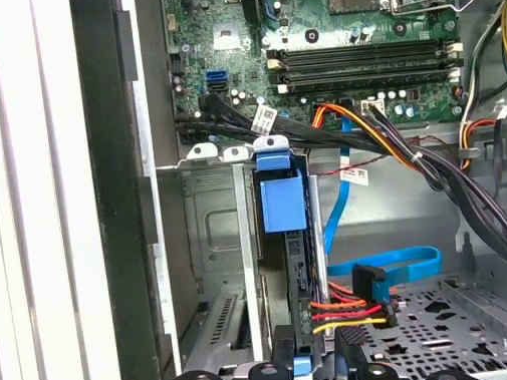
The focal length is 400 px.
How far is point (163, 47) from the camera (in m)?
0.319
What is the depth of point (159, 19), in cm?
31.5
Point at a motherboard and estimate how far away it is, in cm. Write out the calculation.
Position in the image: (352, 5)
Edge pixels: (168, 35), (458, 35)
Size in pixels = 458 - 168 = 290 px
Actual size: about 24.6 cm
Depth = focal length * actual size / size in pixels = 400 * 24.6 / 290 = 33.9 cm
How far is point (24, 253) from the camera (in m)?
0.354
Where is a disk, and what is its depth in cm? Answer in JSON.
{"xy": [294, 277], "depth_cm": 20.7}
